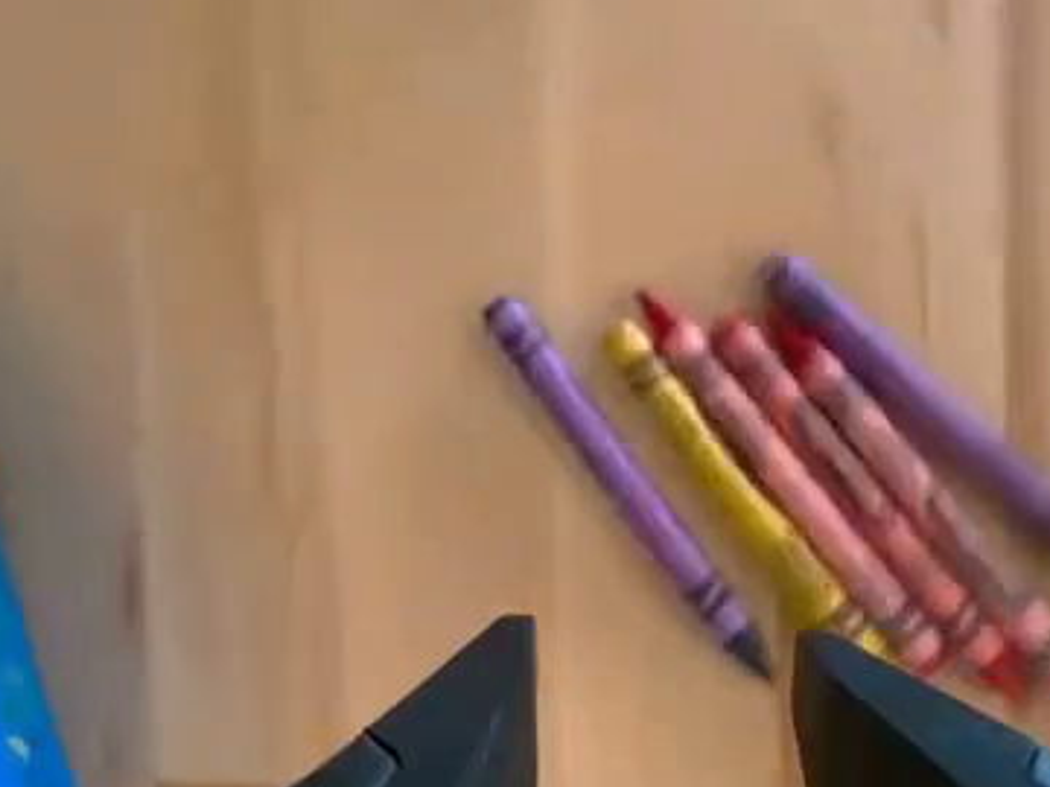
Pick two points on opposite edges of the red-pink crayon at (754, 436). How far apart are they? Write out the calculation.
True size ~ 9.1 cm
Edges: (641, 291), (935, 669)
Size in pixels = sqrt((935 - 641)**2 + (669 - 291)**2) = 479 px
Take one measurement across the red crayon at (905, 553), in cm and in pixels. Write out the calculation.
True size ~ 9.1 cm
Edges: (721, 319), (1015, 692)
Size in pixels = sqrt((1015 - 721)**2 + (692 - 319)**2) = 475 px
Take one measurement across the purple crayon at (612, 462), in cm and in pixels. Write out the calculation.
True size ~ 9.1 cm
Edges: (495, 300), (765, 674)
Size in pixels = sqrt((765 - 495)**2 + (674 - 300)**2) = 461 px
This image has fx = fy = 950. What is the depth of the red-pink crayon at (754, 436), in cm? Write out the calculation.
Depth = focal length * true size / size in pixels = 950 * 9.1 / 479 = 18.0 cm
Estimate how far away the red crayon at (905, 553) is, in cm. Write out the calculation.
Depth = focal length * true size / size in pixels = 950 * 9.1 / 475 = 18.2 cm
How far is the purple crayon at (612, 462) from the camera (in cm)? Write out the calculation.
Depth = focal length * true size / size in pixels = 950 * 9.1 / 461 = 18.8 cm
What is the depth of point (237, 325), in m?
0.199
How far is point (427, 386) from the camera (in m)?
0.194
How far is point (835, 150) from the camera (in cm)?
18.2
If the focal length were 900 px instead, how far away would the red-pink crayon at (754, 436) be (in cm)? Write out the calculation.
Depth = focal length * true size / size in pixels = 900 * 9.1 / 479 = 17.1 cm
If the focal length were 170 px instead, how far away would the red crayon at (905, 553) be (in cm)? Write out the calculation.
Depth = focal length * true size / size in pixels = 170 * 9.1 / 475 = 3.3 cm
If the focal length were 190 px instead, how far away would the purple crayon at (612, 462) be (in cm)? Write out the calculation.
Depth = focal length * true size / size in pixels = 190 * 9.1 / 461 = 3.8 cm
